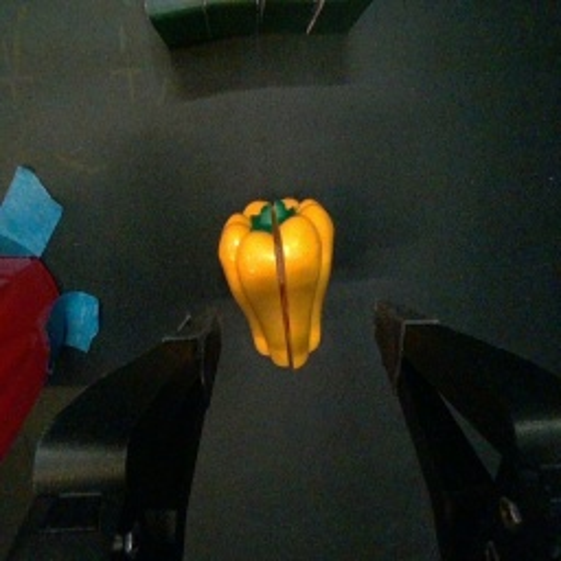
real distance the surface at (x=93, y=402) to the surface at (x=200, y=84): 12.7cm.
distance camera to the surface at (x=200, y=84): 16.7cm.
sensor-to-surface at (x=16, y=69) distance: 15.6cm.
measured depth of the surface at (x=33, y=82): 15.8cm.
the surface at (x=93, y=402) camera distance: 8.1cm.
true distance the surface at (x=172, y=82) to the surface at (x=62, y=487): 14.1cm.
depth at the surface at (x=417, y=172): 18.7cm.
measured depth of the surface at (x=62, y=487): 6.9cm.
